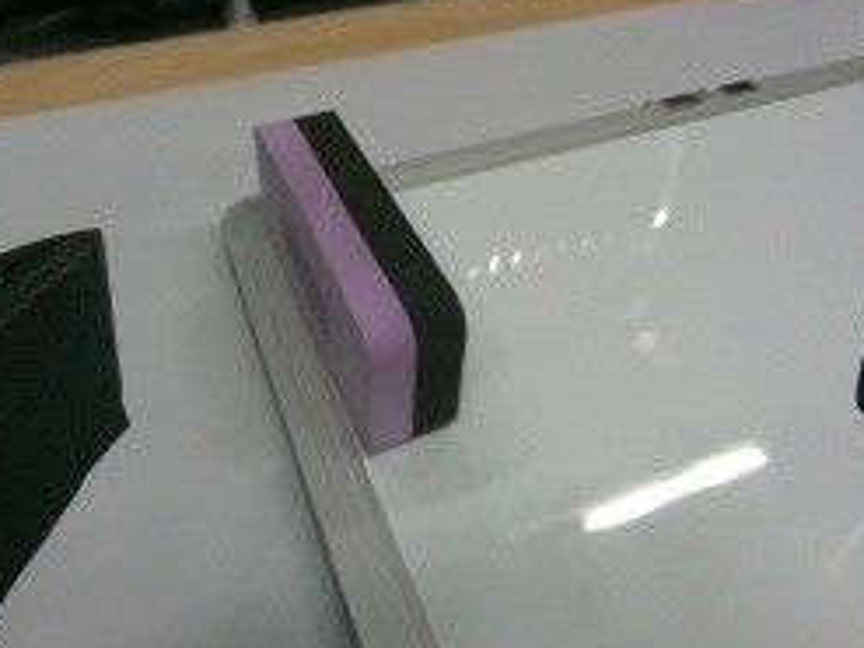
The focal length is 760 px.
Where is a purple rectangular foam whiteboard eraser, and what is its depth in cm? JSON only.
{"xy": [383, 309], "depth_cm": 19.2}
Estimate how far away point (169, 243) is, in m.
0.30
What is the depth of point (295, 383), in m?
0.23
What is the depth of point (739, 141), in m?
0.34
